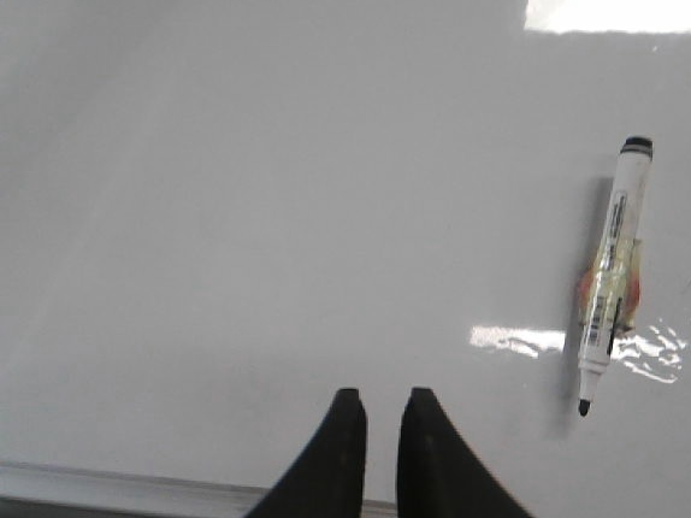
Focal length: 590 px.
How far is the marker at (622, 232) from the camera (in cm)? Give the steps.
Physical size ≈ 12.3 cm
Edge pixels: (598, 383), (638, 137)
Size in pixels = √((638 − 598)² + (383 − 137)²) = 249 px
Distance = focal length × physical size ÷ size in pixels = 590 × 12.3 ÷ 249 = 29.1 cm
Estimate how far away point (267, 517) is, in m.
0.07
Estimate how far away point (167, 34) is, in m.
0.35
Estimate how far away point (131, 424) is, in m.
0.32
